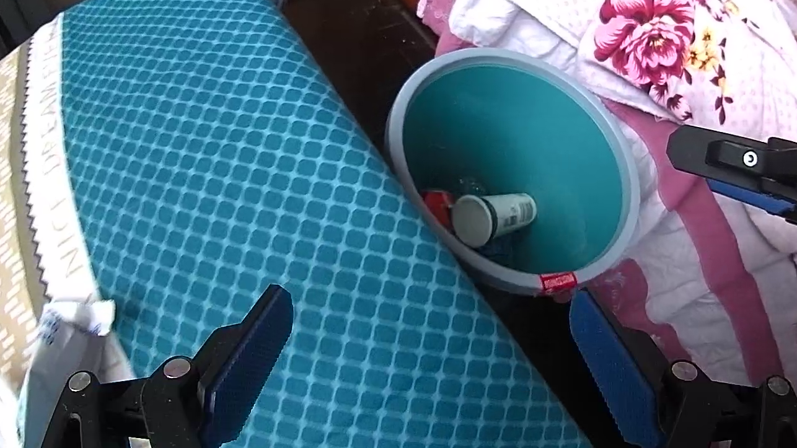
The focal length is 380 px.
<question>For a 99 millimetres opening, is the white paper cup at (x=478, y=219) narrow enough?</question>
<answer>Yes.</answer>
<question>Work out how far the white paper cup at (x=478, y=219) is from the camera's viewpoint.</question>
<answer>43 centimetres.</answer>
